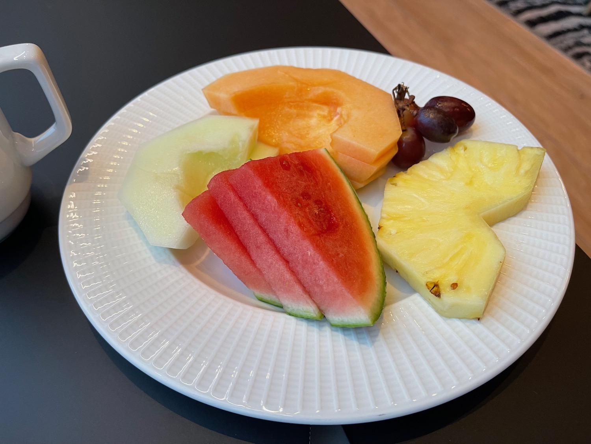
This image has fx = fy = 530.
### Of the pineapple slice at (454,220) and the cantaloupe slice at (311,111), which lies nearer to the camera?
the pineapple slice

### between the red grape at (455,110) and the watermelon slice at (317,231) which is further from camera
the red grape

### is the honeydew melon slice at (183,173) nearer to camera compared to the surface at (45,370)
no

### Determine whether the fruit plate at (272,342) is located at a distance greater than 14 cm from the camera.
yes

### Give an estimate of the distance between the red grape at (455,110) and the honeydew melon slice at (183,173). Use cm.
approximately 16.4 cm

### How much larger is the depth of the surface at (523,55) than that of the surface at (426,216)? Use cm.
approximately 16.9 cm

